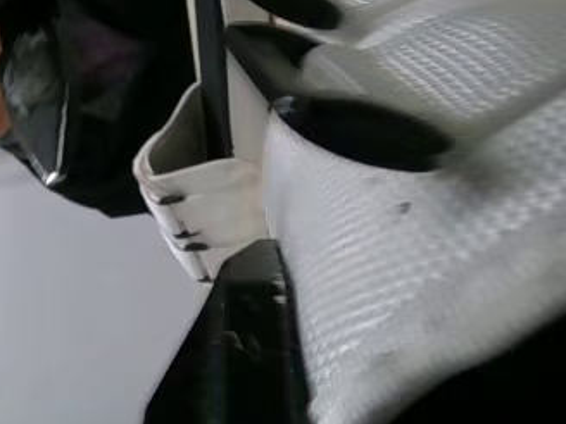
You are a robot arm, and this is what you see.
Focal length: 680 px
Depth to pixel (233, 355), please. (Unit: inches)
That's 2.4 inches.
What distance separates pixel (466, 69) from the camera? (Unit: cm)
Looks like 7.7 centimeters.
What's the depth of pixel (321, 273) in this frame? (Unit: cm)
The camera is 6.5 centimeters from pixel (321, 273).
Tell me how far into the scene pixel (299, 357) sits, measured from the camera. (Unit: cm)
Maybe 6.1 centimeters.
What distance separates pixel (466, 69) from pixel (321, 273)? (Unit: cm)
About 3.0 centimeters, straight-line.
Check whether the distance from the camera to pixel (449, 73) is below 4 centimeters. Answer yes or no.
no
